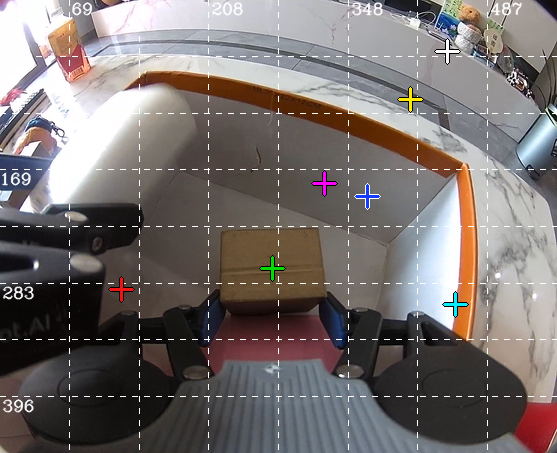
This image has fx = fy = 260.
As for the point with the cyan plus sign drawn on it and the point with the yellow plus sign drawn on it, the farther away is the point with the yellow plus sign drawn on it.
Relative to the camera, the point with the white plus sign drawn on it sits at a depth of 848 millimetres.
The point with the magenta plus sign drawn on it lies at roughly 173 millimetres from the camera.
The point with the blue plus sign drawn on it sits 167 millimetres from the camera.
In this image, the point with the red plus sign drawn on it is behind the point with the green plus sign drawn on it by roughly 66 millimetres.
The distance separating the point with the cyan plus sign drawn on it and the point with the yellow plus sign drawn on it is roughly 1259 millimetres.
